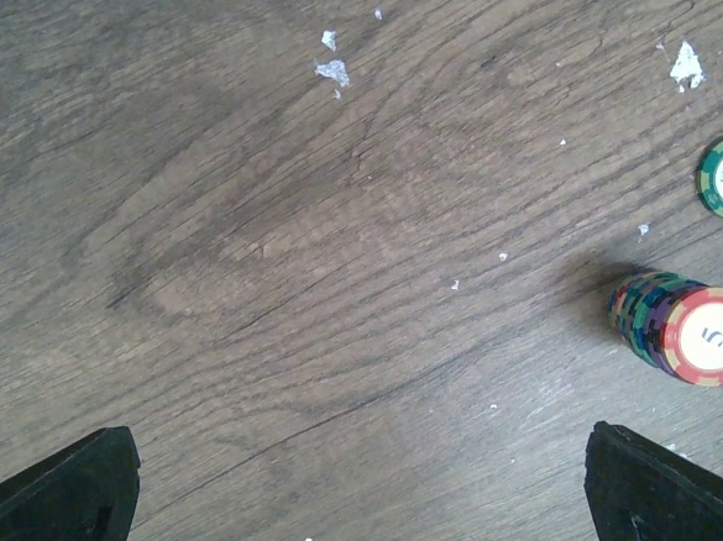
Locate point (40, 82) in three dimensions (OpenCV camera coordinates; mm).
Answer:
(-147, -86, 219)

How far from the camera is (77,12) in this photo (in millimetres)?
217

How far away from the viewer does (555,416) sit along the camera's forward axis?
23.6cm

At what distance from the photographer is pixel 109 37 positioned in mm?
218

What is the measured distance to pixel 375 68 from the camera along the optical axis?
0.729 feet

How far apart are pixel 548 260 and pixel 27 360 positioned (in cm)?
25.3

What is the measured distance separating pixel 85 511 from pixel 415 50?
21.3 cm

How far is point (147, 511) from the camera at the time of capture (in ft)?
0.769

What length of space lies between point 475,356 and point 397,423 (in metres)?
0.050

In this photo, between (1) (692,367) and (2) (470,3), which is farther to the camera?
(2) (470,3)

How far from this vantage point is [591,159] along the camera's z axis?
8.95 inches

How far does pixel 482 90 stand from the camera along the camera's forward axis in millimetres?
224

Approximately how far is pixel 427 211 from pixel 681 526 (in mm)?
173

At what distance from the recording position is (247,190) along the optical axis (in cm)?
22.5

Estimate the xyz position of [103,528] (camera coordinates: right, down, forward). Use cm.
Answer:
(-4.5, 4.5, 8.2)

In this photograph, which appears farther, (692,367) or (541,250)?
(541,250)

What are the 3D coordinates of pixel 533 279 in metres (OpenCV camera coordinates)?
(0.082, 0.004, 0.231)

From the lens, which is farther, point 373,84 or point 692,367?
point 373,84

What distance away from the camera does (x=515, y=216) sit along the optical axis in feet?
0.749

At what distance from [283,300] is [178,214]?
0.207ft

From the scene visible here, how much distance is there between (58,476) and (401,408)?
179mm
